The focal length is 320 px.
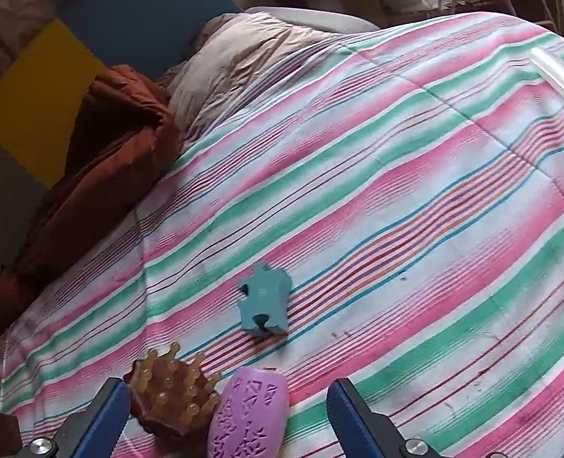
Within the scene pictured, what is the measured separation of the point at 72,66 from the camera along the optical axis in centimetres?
63.1

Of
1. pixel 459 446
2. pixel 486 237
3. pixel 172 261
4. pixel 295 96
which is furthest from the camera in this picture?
pixel 295 96

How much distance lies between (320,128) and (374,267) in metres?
0.158

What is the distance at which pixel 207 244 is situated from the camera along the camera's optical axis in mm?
268

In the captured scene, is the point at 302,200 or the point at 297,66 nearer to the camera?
the point at 302,200

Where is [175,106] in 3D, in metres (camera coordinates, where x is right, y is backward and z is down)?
(-0.185, -0.539, -0.235)

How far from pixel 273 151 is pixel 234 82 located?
9.07 inches

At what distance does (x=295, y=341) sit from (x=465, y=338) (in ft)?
0.344

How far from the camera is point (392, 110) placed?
0.896 ft

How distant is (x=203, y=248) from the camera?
267mm

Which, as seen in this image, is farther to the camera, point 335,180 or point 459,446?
point 335,180

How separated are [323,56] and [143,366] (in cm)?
39.6

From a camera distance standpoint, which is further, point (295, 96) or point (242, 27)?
point (242, 27)

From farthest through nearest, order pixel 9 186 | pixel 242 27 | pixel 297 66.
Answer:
1. pixel 9 186
2. pixel 242 27
3. pixel 297 66

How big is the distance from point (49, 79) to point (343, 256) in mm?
880

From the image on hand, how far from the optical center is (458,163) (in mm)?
213

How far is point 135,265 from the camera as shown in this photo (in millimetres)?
301

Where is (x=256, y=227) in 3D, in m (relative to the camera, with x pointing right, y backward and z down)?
(-0.020, -0.259, -0.001)

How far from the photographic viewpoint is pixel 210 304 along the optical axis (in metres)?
0.234

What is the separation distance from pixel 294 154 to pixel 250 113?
0.395ft

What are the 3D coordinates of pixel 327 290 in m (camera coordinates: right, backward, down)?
(0.030, -0.202, 0.039)

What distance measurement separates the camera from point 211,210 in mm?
297

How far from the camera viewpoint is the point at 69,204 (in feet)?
1.087
